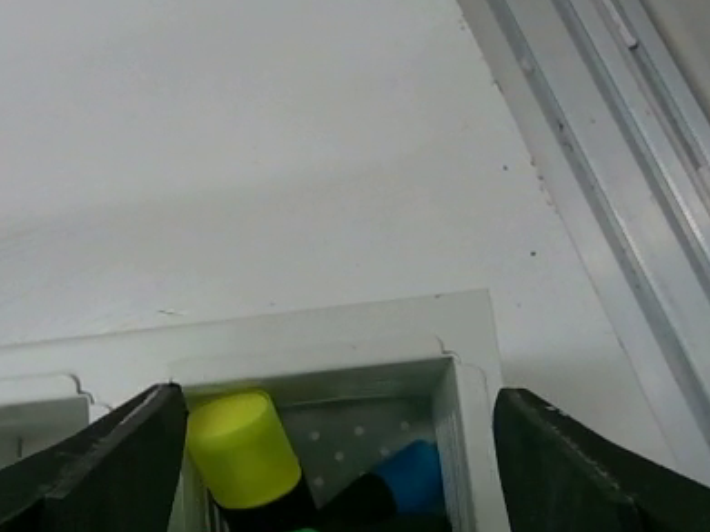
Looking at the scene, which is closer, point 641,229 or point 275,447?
point 275,447

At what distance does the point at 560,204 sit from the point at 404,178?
7.4 cm

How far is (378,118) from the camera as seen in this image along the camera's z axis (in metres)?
0.34

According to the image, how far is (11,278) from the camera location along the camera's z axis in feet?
1.05

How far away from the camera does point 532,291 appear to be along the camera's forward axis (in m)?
0.31

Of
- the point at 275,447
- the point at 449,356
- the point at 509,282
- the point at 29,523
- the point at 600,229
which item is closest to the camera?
the point at 29,523

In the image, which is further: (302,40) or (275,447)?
(302,40)

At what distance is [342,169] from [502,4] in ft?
0.41

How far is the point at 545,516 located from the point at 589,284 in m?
0.21

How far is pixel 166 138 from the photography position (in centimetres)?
33.6

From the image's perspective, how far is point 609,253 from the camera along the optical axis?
32.9cm

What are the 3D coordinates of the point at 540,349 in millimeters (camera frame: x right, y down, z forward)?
(78, 35, 302)

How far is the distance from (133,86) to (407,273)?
0.16 meters

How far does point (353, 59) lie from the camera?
1.128ft

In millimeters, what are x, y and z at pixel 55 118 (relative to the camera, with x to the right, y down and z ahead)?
(-143, -70, 341)

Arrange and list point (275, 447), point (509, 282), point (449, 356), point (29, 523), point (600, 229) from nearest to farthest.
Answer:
point (29, 523)
point (449, 356)
point (275, 447)
point (509, 282)
point (600, 229)

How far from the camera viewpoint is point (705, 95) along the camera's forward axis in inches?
14.10

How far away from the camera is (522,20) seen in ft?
1.20

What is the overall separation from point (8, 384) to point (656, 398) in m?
0.25

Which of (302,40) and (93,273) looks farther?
(302,40)

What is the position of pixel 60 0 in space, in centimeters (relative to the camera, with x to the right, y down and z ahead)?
(-14.8, -13.3, 35.9)

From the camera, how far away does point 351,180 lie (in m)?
0.33

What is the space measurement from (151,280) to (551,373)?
0.582 ft
